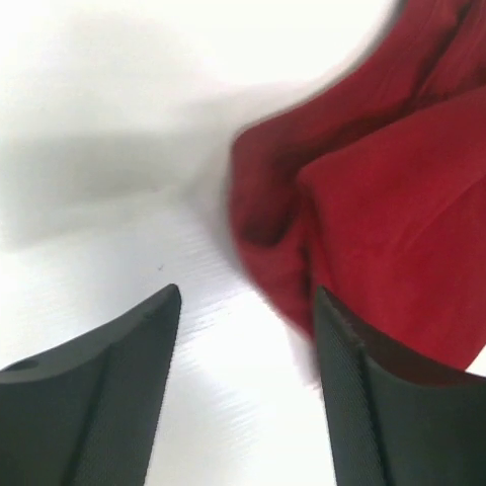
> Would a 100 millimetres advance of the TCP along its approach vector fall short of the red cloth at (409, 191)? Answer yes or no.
no
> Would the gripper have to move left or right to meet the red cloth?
right
